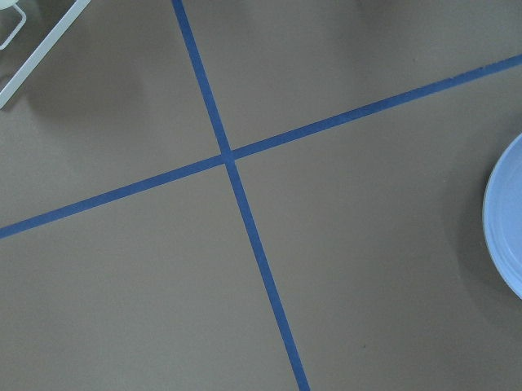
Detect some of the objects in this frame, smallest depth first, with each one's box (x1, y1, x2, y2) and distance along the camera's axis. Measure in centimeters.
light blue plate: [483, 134, 522, 298]; 36.5 cm
white metal rack: [0, 0, 91, 108]; 37.8 cm

